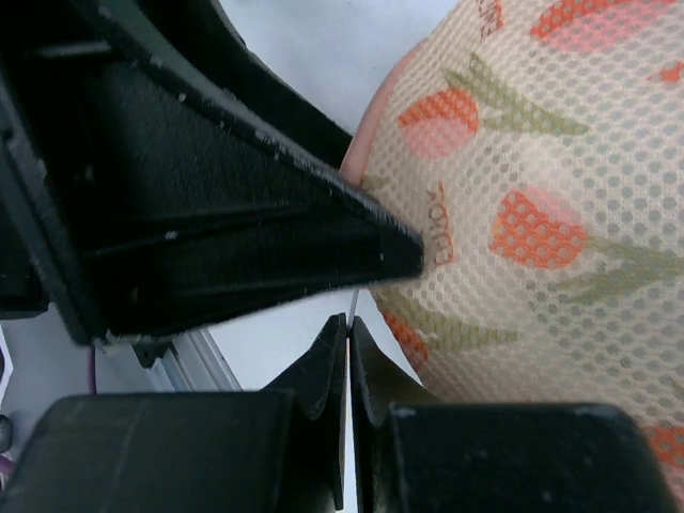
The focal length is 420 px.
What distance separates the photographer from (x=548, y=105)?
0.102 meters

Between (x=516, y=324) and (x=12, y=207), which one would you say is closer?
(x=12, y=207)

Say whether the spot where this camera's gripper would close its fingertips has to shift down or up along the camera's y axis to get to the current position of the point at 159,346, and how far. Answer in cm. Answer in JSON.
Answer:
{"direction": "down", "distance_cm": 5.3}

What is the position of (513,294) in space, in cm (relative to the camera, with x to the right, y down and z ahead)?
(4.1, 0.8, 10.5)

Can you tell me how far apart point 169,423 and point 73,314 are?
7.4cm

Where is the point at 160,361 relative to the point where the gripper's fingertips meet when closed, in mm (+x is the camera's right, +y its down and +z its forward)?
(-163, 68, 214)

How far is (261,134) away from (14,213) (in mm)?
51

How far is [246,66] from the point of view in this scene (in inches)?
6.24

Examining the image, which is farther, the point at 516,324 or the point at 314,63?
the point at 314,63

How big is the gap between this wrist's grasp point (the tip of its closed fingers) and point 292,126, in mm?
79

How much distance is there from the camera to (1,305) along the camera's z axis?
287 mm

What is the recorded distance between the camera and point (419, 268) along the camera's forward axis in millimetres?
114

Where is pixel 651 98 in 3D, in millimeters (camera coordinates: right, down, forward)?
(65, -36, 90)

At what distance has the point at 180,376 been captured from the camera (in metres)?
0.346

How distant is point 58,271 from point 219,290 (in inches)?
1.40

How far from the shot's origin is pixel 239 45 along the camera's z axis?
15.6 cm

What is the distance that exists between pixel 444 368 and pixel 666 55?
0.091 m

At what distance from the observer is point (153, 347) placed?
35.9 centimetres

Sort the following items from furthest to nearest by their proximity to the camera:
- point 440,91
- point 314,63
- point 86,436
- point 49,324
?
point 49,324
point 314,63
point 440,91
point 86,436

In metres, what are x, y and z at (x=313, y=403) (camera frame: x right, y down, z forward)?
(-0.007, 0.025, 0.074)

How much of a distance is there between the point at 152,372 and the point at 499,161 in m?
0.362

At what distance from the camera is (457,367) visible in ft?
0.384

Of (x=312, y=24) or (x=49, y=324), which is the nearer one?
(x=312, y=24)

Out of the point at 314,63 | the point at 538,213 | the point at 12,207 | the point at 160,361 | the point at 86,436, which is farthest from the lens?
the point at 160,361

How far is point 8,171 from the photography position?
3.07 inches

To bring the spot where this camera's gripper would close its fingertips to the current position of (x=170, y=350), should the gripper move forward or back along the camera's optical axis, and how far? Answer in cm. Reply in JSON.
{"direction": "forward", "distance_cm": 20.6}

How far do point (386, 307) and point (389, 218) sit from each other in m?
0.033
